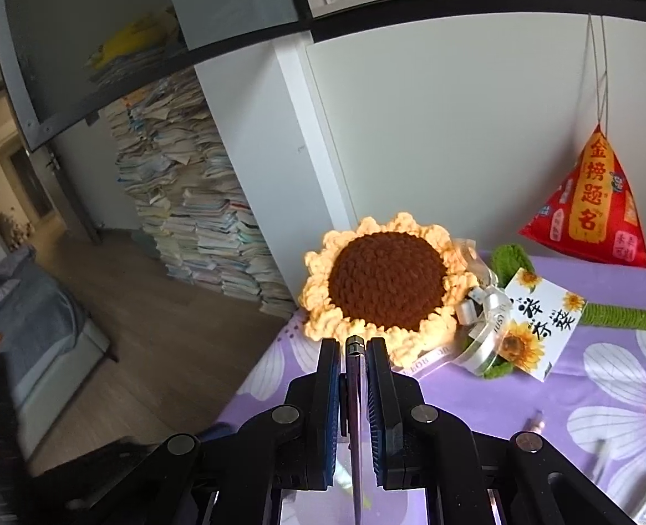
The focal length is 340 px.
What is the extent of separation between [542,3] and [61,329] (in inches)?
65.52

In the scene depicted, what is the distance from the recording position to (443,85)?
484 mm

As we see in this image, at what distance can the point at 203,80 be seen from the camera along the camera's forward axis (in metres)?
0.64

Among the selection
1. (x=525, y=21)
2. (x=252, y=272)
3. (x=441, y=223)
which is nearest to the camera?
(x=525, y=21)

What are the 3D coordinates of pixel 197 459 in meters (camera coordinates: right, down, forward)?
(-0.030, 0.046, 0.066)

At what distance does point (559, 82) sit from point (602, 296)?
12.92 inches

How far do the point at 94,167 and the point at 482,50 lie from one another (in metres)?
2.74

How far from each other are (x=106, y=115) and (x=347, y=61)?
109.6 centimetres

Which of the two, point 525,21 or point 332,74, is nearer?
point 525,21

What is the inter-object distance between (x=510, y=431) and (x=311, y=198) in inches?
23.03

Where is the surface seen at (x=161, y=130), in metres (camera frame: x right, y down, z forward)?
(-0.536, -0.427, 0.973)

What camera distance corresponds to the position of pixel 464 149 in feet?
1.77

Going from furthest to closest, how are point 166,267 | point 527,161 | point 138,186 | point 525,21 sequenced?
point 166,267 > point 138,186 > point 527,161 > point 525,21

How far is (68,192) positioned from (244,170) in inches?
116.05

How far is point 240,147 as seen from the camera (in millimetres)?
716

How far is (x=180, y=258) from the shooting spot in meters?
1.48

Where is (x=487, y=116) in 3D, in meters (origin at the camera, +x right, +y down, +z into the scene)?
(0.267, -0.242, 0.478)

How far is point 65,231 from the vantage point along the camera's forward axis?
3370 millimetres

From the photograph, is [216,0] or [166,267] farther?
[166,267]

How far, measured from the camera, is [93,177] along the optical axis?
2.28 m

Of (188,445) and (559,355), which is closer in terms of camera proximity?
(188,445)

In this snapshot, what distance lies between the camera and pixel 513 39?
37.2cm

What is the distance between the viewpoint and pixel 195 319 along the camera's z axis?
1349 mm
